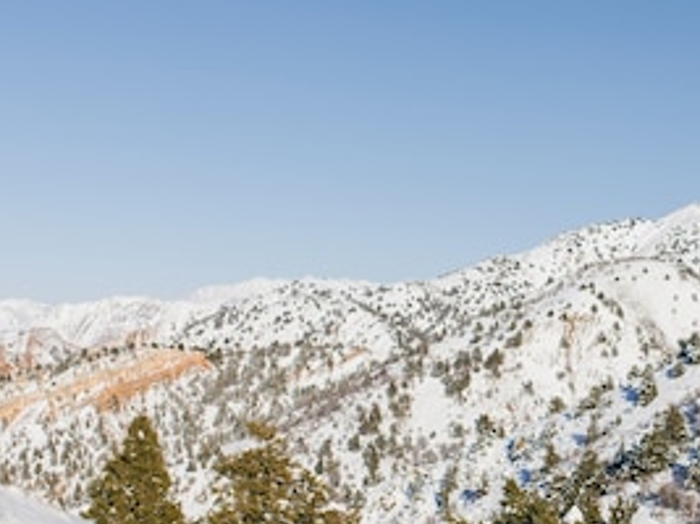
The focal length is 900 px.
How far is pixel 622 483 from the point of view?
67306mm

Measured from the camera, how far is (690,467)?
2441 inches

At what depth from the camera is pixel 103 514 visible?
4043 cm

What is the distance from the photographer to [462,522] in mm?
18589

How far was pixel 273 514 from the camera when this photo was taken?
1400 inches

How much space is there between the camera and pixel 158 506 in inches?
1614
